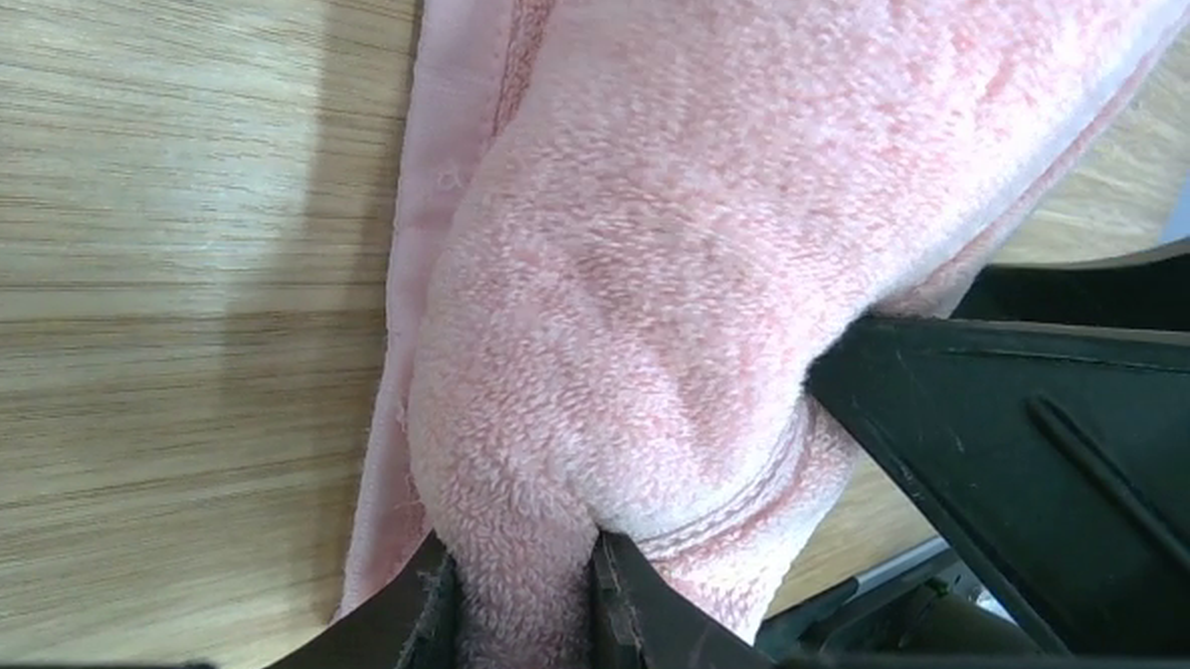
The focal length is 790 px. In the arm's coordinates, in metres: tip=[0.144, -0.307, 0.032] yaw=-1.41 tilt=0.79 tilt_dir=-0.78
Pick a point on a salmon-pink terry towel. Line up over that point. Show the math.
Salmon-pink terry towel: pixel (678, 165)
Spot straight below the gripper: (439, 481)
Gap right in the picture ≈ 0.017 m
Gap up in the picture ≈ 0.067 m
Picture right, in the arm's axes = (cos(yaw), sin(yaw)) = (cos(-1.41), sin(-1.41)) = (0.160, -0.987)
Picture up, in the arm's axes = (-sin(yaw), cos(yaw)) = (0.987, 0.160)
Move = gap right * picture right + gap up * picture up = 0.017 * (0.160, -0.987) + 0.067 * (0.987, 0.160) = (0.069, -0.006) m
Goal = tip + move = (0.144, -0.307) + (0.069, -0.006) = (0.213, -0.313) m
Length of the move = sqrt(0.069^2 + (-0.006)^2) = 0.069 m
Lined up to begin with (within 0.02 m)? 0.069 >= 0.02, so no
